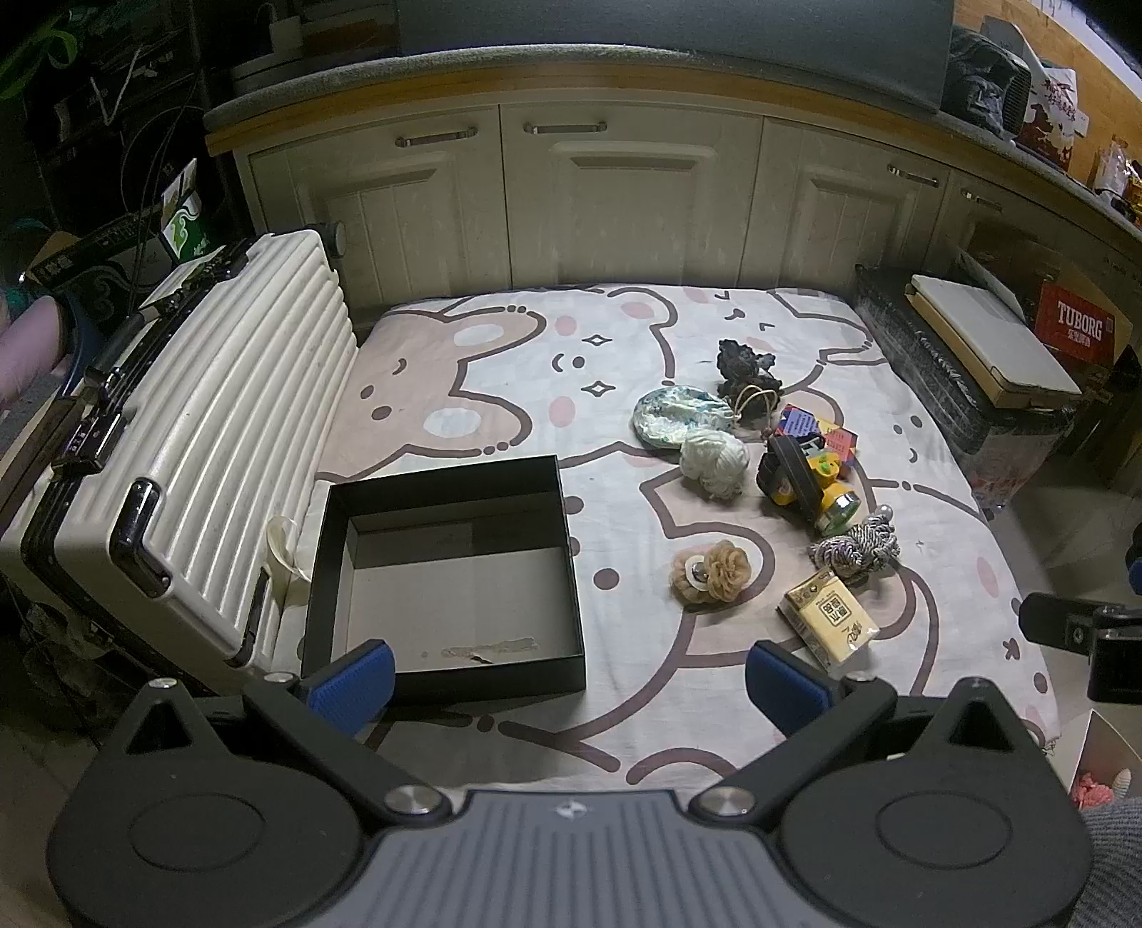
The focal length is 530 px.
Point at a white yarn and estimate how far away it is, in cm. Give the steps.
Location: (715, 459)
Edges: (681, 454), (745, 471)
Span in the image = √((745 − 681)² + (471 − 454)²) = 66 px
Real span ≈ 6.1 cm
Distance from the camera = focal length × real span ÷ span in the image = 530 × 6.1 ÷ 66 = 49.0 cm
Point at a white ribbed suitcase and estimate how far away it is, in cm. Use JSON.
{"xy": [156, 549], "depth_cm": 27.4}
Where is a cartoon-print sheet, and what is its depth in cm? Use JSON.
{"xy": [525, 372], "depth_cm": 60.7}
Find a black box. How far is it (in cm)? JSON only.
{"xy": [450, 565], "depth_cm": 44.8}
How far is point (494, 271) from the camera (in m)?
0.716
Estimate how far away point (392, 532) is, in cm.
46.8
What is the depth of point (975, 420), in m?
0.498
